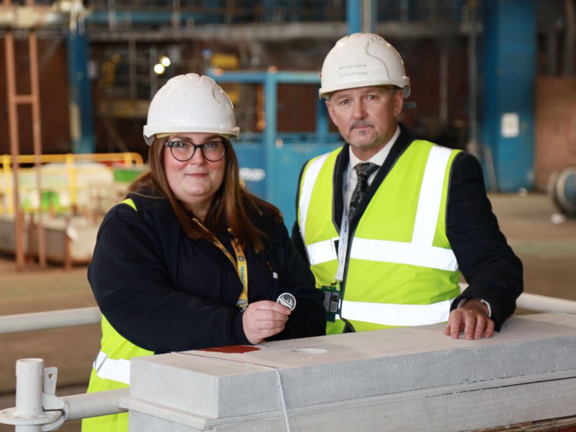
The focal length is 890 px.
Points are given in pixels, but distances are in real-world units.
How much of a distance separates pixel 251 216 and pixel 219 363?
102 cm

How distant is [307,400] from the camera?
2.10 metres

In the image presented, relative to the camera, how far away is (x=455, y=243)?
331 centimetres

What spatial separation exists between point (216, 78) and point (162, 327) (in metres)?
12.4

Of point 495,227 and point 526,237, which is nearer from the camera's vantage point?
point 495,227

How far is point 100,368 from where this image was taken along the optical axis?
283 centimetres

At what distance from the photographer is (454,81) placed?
96.4ft

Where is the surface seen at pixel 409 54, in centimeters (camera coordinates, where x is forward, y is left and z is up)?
(2892, -397, 528)

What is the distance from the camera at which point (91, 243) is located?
13.3 meters

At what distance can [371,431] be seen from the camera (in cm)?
218

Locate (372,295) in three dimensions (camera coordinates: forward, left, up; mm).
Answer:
(3455, -331, -308)

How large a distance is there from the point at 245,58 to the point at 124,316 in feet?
84.0

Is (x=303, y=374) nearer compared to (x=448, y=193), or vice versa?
(x=303, y=374)

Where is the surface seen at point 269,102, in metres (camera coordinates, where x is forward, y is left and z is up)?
(14.22, 0.30, 1.82)

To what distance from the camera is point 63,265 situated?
13506 millimetres

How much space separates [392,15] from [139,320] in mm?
29027

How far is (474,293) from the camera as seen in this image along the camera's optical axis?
2.99 m

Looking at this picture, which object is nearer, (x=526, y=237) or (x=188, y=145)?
(x=188, y=145)

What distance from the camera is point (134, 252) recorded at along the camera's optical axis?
2695 mm

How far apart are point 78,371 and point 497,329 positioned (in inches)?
233

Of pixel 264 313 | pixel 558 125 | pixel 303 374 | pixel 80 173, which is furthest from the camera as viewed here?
pixel 558 125

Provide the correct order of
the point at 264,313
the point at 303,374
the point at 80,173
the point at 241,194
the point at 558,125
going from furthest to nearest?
the point at 558,125 → the point at 80,173 → the point at 241,194 → the point at 264,313 → the point at 303,374

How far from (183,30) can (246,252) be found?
25809mm
